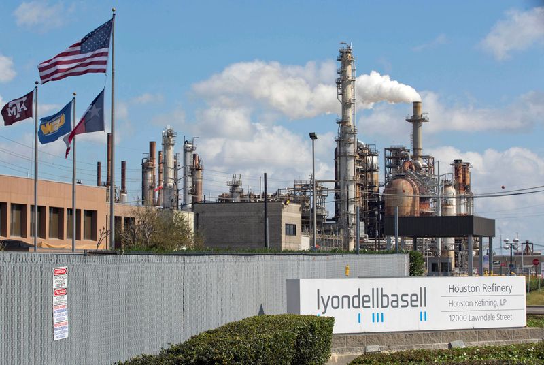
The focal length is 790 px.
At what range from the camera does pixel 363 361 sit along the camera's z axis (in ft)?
59.7

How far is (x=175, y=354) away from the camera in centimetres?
1168

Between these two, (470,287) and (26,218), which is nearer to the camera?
(470,287)

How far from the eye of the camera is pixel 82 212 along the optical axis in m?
55.6

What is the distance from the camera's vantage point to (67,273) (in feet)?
40.6

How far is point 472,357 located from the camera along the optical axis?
18.3m

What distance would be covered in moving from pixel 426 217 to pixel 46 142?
25.2m

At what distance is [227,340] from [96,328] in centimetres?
232

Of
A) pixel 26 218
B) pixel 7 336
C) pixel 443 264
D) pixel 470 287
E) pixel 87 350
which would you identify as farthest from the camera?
pixel 443 264

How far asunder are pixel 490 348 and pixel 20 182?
124ft

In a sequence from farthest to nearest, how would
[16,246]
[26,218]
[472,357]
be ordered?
1. [26,218]
2. [16,246]
3. [472,357]

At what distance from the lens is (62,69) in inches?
1034

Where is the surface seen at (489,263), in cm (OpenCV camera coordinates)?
(1620, 604, 5844)

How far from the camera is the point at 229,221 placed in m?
73.7

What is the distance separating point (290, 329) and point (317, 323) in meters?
1.52

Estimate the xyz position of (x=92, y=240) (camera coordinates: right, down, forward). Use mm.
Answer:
(-12927, 4130, 56500)

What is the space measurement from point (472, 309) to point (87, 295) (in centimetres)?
1263

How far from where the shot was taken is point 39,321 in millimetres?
11445

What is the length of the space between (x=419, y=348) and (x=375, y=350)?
4.52 ft

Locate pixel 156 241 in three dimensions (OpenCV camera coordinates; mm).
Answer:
(-7227, 3666, 49000)

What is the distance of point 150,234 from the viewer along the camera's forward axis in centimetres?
4997

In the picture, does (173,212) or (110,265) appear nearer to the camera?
(110,265)

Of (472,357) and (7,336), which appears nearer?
(7,336)
